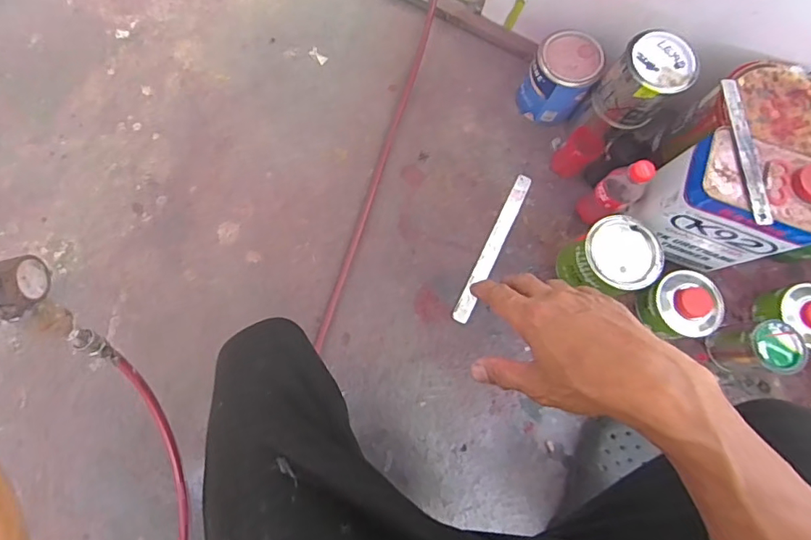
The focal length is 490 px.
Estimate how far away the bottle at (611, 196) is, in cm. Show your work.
Endpoints: (582, 222), (652, 162)
Physical span ≈ 14.1 cm
Span in pixels = √((652 - 582)² + (222 - 162)²) = 92 px
Distance = focal length · physical span / span in pixels = 490 · 14.1 / 92 = 75.1 cm
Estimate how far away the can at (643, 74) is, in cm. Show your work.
Endpoints: (596, 115), (686, 42)
Physical span ≈ 17.3 cm
Span in pixels = √((686 - 596)² + (115 - 42)²) = 116 px
Distance = focal length · physical span / span in pixels = 490 · 17.3 / 116 = 73.1 cm
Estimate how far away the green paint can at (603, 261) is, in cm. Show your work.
Endpoints: (556, 260), (665, 260)
Physical span ≈ 16.6 cm
Span in pixels = 665 - 556 = 109 px
Distance = focal length · physical span / span in pixels = 490 · 16.6 / 109 = 74.6 cm
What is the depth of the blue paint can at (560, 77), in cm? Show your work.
Endpoints: (581, 32), (537, 123)
Physical span ≈ 17.3 cm
Span in pixels = √((581 - 537)² + (123 - 32)²) = 101 px
Distance = focal length · physical span / span in pixels = 490 · 17.3 / 101 = 83.9 cm
